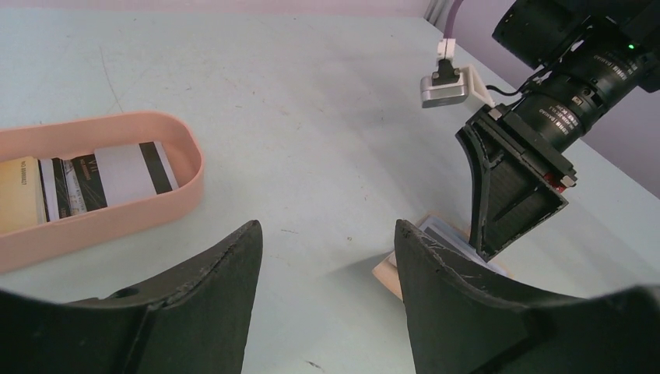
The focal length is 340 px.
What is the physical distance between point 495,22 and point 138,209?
78.7cm

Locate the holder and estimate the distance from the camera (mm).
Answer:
[387,271], 268 mm

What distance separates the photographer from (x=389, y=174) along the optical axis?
1.289 feet

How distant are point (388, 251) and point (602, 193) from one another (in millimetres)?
387

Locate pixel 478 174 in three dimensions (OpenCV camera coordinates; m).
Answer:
(0.129, -0.013, 0.294)

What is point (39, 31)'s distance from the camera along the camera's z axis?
397mm

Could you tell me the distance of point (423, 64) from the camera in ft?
2.04

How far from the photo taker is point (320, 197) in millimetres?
342

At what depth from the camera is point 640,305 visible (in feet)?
0.12

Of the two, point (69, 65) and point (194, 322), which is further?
point (69, 65)

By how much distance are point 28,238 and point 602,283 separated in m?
0.52

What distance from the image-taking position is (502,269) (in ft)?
1.10

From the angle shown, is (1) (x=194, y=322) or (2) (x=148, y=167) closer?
(1) (x=194, y=322)

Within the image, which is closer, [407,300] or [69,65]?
[407,300]

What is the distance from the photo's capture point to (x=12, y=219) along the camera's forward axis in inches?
9.20

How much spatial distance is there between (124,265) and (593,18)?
0.41 m

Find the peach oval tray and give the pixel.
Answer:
(182, 182)

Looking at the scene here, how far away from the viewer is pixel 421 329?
0.345ft

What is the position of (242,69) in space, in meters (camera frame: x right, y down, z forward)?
(-0.121, -0.161, 0.454)
